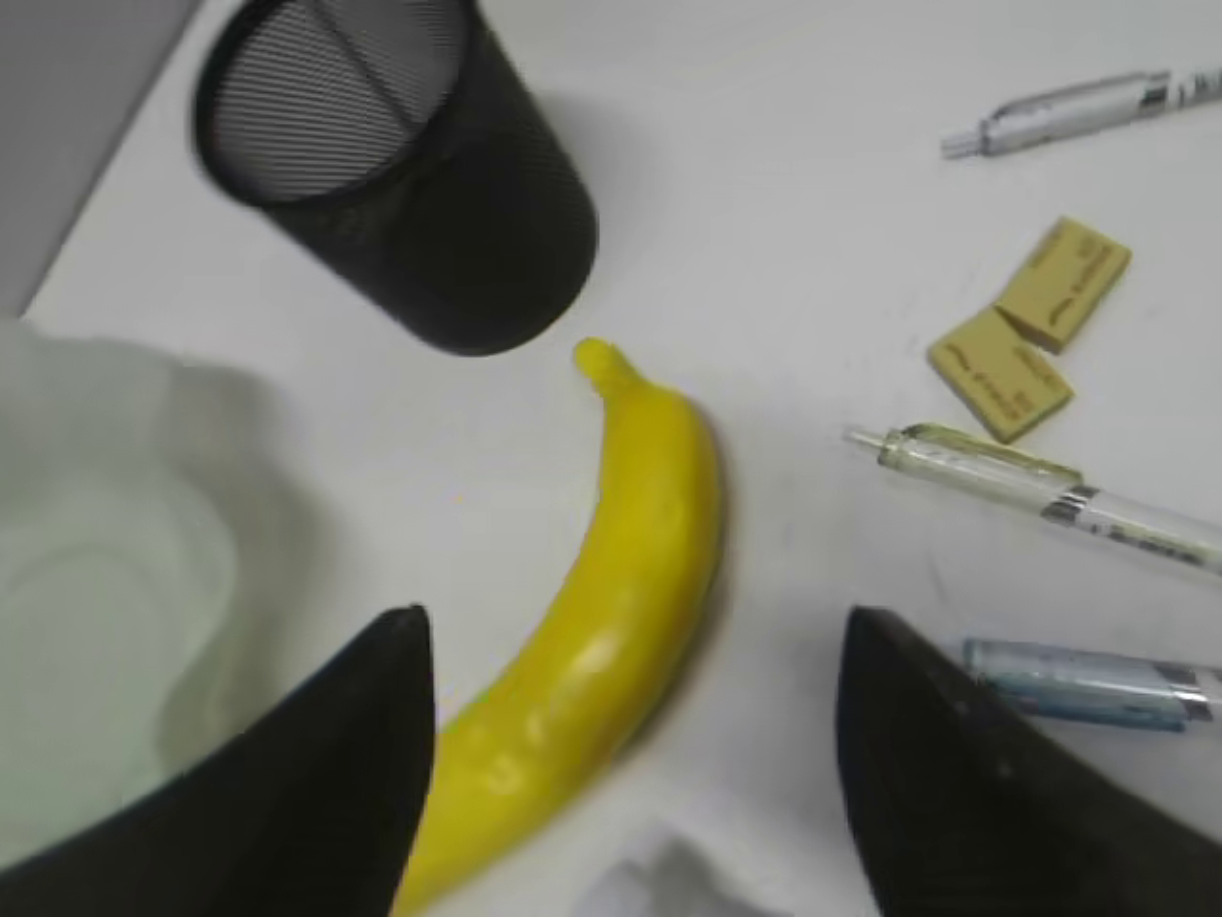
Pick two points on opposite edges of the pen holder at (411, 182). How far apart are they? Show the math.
True span ≈ 7.6 cm
Opposite edges: (325, 264), (495, 36)
Span in the image = √((495 − 325)² + (264 − 36)²) = 284 px
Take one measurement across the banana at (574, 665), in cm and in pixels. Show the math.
True span ≈ 13.3 cm
Opposite edges: (509, 851), (673, 390)
Span in the image = √((673 − 509)² + (851 − 390)²) = 489 px
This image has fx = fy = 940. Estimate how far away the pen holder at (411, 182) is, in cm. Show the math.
Distance = focal length × true span / span in the image = 940 × 7.6 / 284 = 25.2 cm
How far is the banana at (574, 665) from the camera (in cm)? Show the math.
Distance = focal length × true span / span in the image = 940 × 13.3 / 489 = 25.6 cm
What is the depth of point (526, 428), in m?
0.307
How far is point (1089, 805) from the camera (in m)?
0.076
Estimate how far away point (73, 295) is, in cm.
39.1
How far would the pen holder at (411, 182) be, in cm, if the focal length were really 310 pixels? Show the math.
Distance = focal length × true span / span in the image = 310 × 7.6 / 284 = 8.3 cm
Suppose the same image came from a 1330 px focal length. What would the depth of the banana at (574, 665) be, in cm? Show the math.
Distance = focal length × true span / span in the image = 1330 × 13.3 / 489 = 36.2 cm
